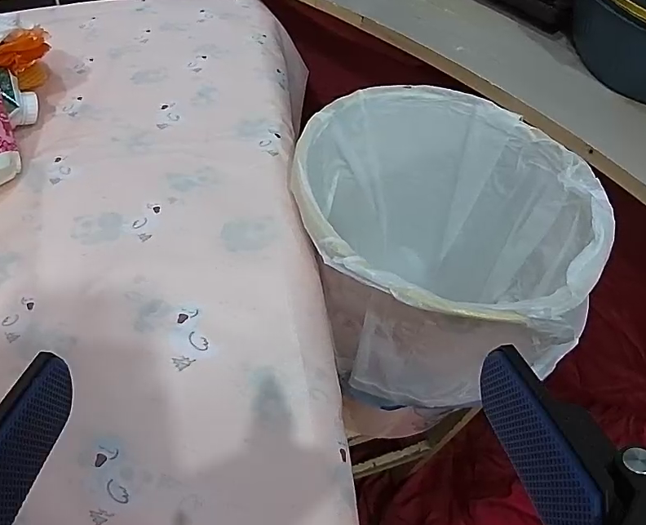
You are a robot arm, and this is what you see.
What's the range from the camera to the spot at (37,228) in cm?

about 29.8 cm

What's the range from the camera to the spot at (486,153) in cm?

about 45.3 cm

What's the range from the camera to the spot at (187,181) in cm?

about 34.0 cm

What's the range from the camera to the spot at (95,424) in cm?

about 22.2 cm

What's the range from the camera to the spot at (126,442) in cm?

about 22.0 cm

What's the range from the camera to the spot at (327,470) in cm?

about 22.9 cm

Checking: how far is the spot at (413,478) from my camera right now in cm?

about 82.2 cm

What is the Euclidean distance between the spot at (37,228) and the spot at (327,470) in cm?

about 23.6 cm

